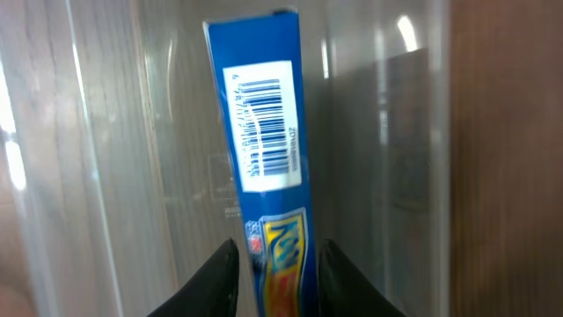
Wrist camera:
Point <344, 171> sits 0.20 m from the camera.
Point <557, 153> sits 0.22 m from the camera.
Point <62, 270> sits 0.18 m from the camera.
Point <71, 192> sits 0.17 m from the camera.
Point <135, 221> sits 0.18 m from the camera.
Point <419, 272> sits 0.22 m from the camera.
